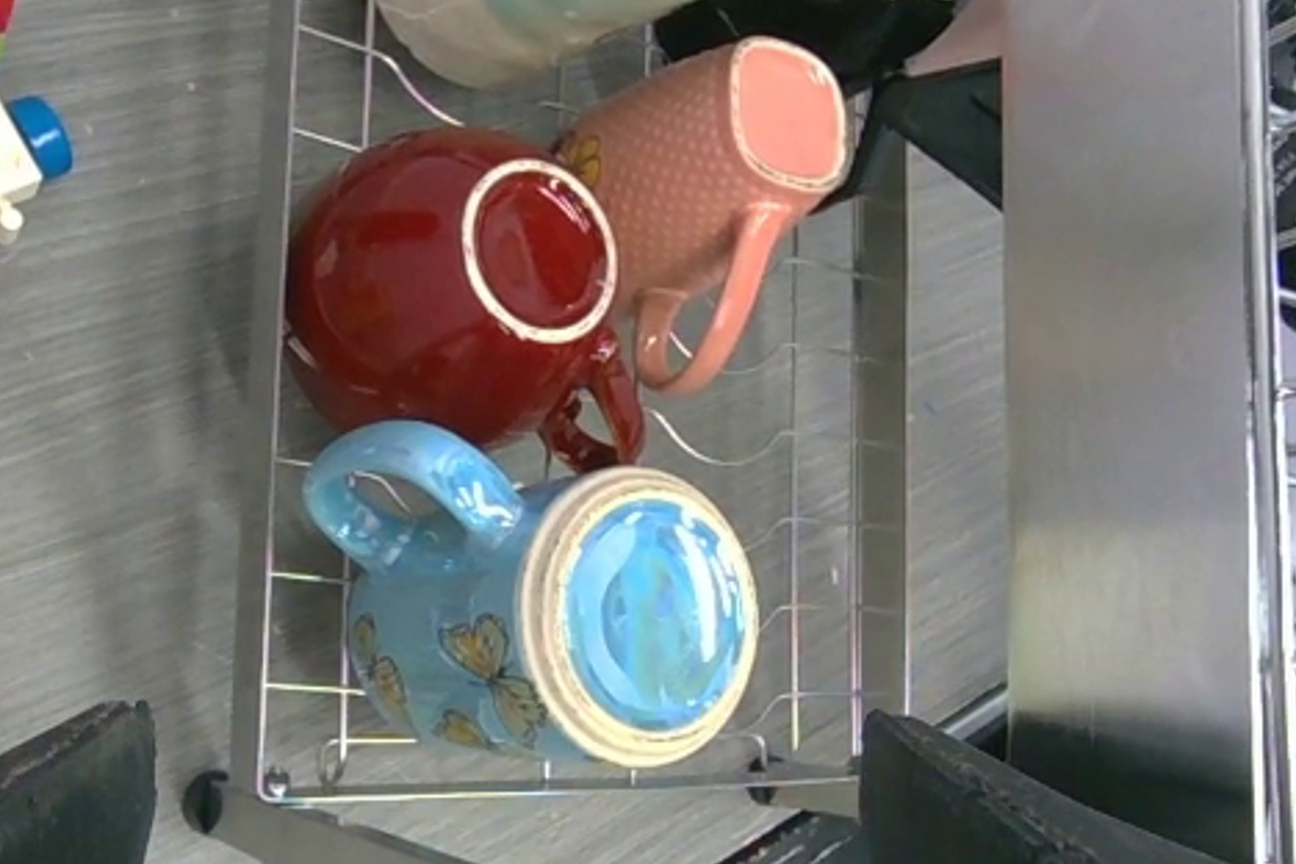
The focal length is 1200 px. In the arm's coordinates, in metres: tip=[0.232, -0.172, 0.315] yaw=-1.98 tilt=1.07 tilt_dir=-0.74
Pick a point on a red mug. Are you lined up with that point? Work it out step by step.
Red mug: at (452, 264)
Where the gripper would land if lowered vertically: (67, 712)
Offset right in the image ≈ 0.080 m
Offset up in the image ≈ 0.130 m
Image right, in the arm's axes = (cos(yaw), sin(yaw)) = (cos(-1.98), sin(-1.98)) = (-0.398, -0.917)
Image up, in the arm's axes = (-sin(yaw), cos(yaw)) = (0.917, -0.398)
Move = offset right × image right + offset up × image up = 0.080 × (-0.398, -0.917) + 0.130 × (0.917, -0.398) = (0.087, -0.125) m
Target = tip + move = (0.232, -0.172) + (0.087, -0.125) = (0.319, -0.297) m
Distance to move = √(0.087² + (-0.125)²) = 0.152 m
Lined up (within 0.02 m)? 0.152 ≥ 0.02, so no
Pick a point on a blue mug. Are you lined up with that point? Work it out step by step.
Blue mug: at (552, 627)
Where the gripper would land if lowered vertically: (67, 712)
Offset right in the image ≈ 0.093 m
Offset up in the image ≈ 0.023 m
Image right, in the arm's axes = (cos(yaw), sin(yaw)) = (cos(-1.98), sin(-1.98)) = (-0.398, -0.917)
Image up, in the arm's axes = (-sin(yaw), cos(yaw)) = (0.917, -0.398)
Move = offset right × image right + offset up × image up = 0.093 × (-0.398, -0.917) + 0.023 × (0.917, -0.398) = (-0.016, -0.094) m
Target = tip + move = (0.232, -0.172) + (-0.016, -0.094) = (0.216, -0.266) m
Distance to move = √((-0.016)² + (-0.094)²) = 0.095 m
Lined up (within 0.02 m)? 0.095 ≥ 0.02, so no
